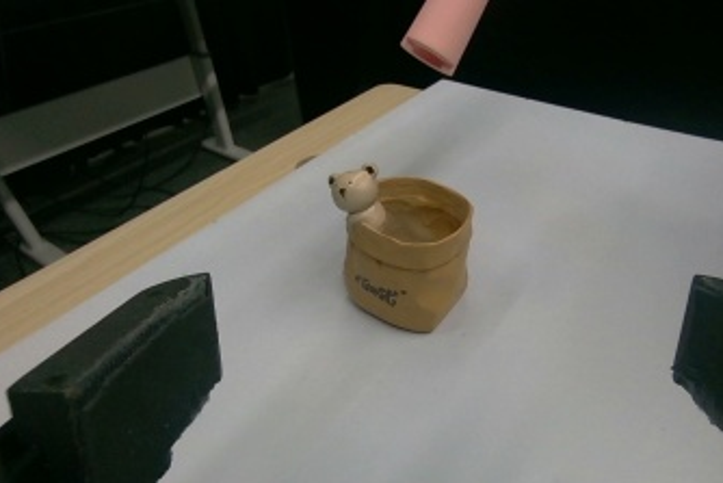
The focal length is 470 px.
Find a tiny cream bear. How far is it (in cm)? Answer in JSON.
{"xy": [356, 185], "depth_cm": 27.0}
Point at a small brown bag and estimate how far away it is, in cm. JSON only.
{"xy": [405, 273], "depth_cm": 28.0}
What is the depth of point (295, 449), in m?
0.26
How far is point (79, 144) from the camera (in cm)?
151.5
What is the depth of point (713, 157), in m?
0.50
